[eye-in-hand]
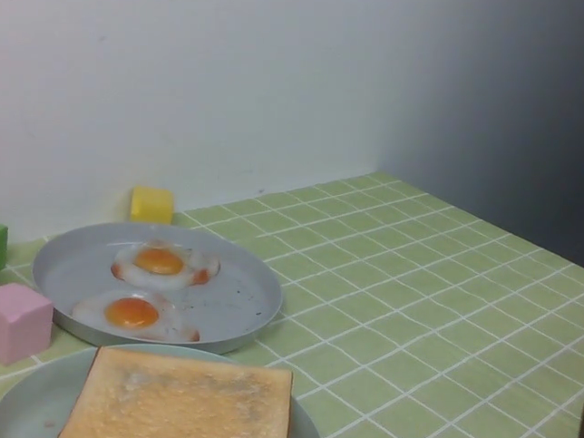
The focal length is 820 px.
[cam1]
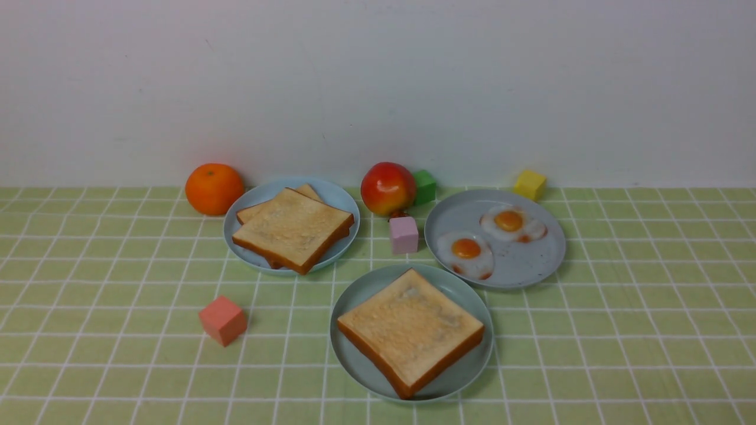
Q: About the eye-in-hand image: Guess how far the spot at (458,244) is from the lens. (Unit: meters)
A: 0.867
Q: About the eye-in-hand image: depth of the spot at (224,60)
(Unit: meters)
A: 0.757
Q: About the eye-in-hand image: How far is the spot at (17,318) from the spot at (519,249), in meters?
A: 0.562
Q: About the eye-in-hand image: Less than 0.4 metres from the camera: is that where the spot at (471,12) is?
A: no
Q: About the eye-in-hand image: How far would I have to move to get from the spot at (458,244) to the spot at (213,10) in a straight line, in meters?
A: 0.352
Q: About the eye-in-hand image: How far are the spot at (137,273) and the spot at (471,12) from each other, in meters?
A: 0.595
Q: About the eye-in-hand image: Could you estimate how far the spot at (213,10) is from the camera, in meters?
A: 0.725
